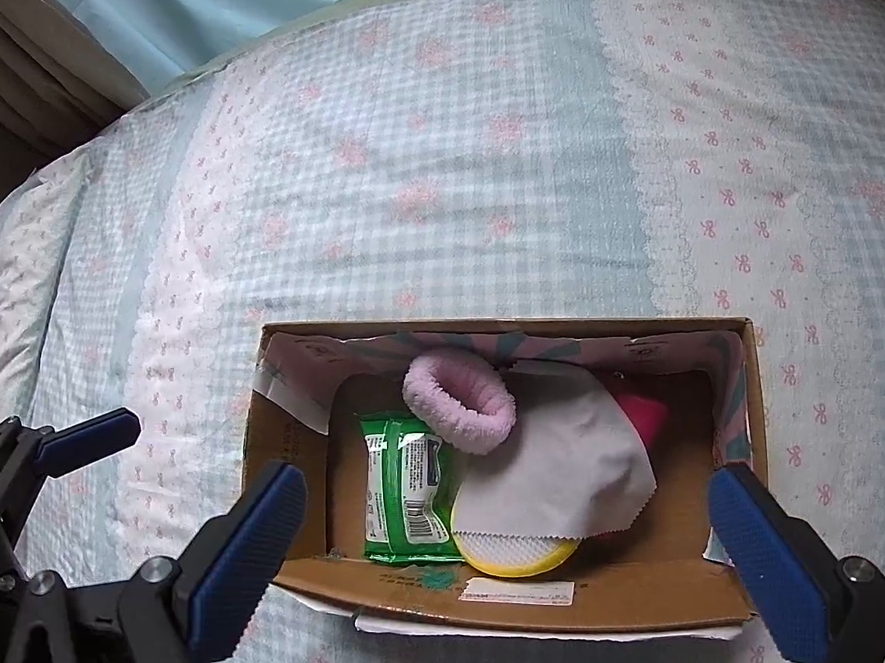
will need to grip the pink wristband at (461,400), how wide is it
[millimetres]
Something like 75 millimetres.
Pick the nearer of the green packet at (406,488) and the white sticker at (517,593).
The white sticker, it seems.
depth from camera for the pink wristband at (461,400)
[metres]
It's about 0.30 metres away.
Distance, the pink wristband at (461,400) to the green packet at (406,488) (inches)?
Somewhere around 3 inches.
